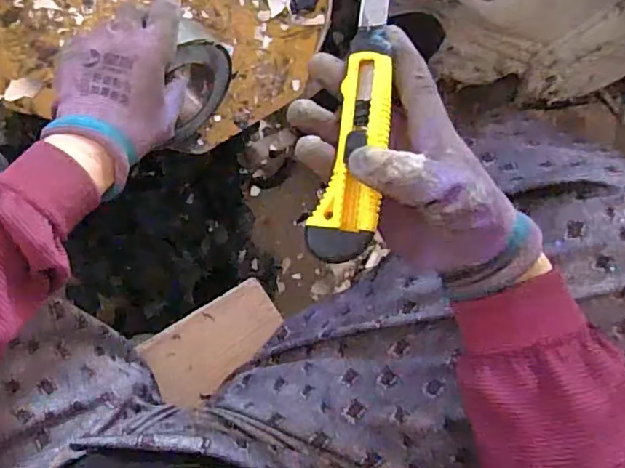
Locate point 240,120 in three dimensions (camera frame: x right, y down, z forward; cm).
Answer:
(-7.4, -11.3, 52.3)

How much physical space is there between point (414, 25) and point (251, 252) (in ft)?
1.27

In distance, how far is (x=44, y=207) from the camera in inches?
11.64

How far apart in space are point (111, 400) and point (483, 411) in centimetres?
26.9

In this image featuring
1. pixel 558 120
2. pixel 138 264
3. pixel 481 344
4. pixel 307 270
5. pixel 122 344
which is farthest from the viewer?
pixel 558 120

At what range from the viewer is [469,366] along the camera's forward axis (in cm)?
36.6

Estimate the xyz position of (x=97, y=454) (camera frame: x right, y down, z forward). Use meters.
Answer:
(-0.149, 0.152, 0.356)

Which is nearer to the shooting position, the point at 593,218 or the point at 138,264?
the point at 593,218

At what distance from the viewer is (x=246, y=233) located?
2.663 feet

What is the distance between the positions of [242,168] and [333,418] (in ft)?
1.43

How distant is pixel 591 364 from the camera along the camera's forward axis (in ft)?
1.12

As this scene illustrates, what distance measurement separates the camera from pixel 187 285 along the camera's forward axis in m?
0.74

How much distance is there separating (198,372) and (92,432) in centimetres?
16.2

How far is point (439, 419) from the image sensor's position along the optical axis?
0.43 m

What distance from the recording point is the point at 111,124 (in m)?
0.34

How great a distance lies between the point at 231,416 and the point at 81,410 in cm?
12.8

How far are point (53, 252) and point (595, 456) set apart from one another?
12.53 inches

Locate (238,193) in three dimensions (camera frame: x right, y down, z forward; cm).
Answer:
(-11.5, -6.1, 79.2)

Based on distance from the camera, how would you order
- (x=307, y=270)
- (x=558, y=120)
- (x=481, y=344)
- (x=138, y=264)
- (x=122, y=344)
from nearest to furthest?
(x=481, y=344) → (x=122, y=344) → (x=138, y=264) → (x=307, y=270) → (x=558, y=120)

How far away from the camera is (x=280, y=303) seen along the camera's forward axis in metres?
0.84

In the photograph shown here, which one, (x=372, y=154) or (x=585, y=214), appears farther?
(x=585, y=214)

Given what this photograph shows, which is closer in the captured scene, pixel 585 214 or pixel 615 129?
pixel 585 214

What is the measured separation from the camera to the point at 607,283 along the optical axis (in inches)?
16.26
